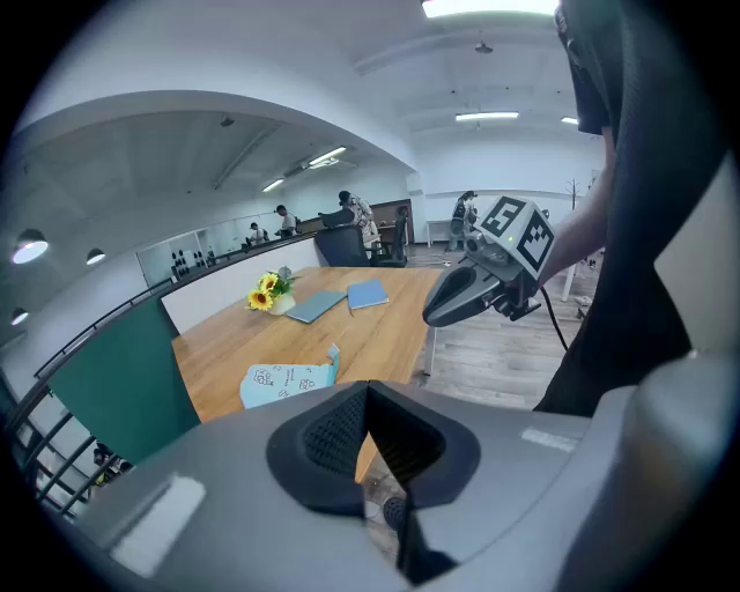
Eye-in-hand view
distance camera to the pouch (meters)	0.3
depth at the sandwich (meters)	sandwich not visible
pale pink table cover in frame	N
